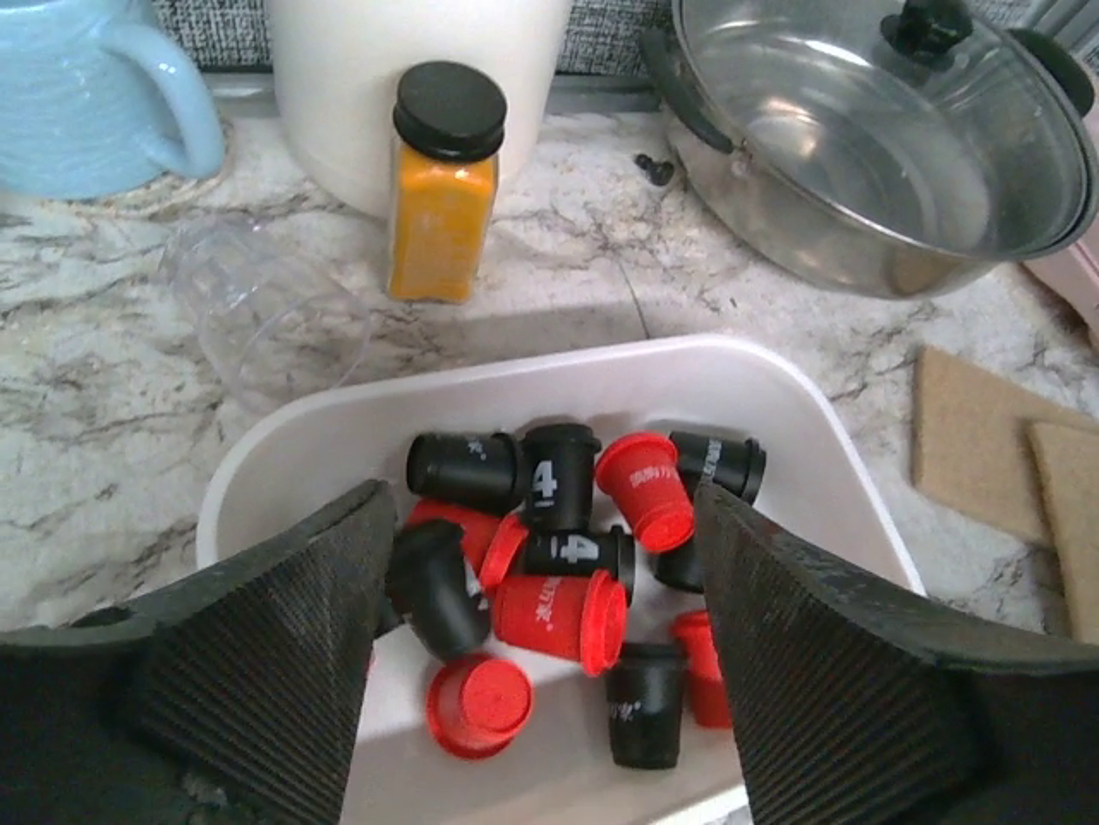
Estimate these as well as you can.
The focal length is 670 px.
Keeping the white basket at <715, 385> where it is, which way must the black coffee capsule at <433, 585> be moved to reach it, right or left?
Right.
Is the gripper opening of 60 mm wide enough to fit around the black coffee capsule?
Yes.
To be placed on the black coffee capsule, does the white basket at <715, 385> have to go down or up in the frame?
Down.
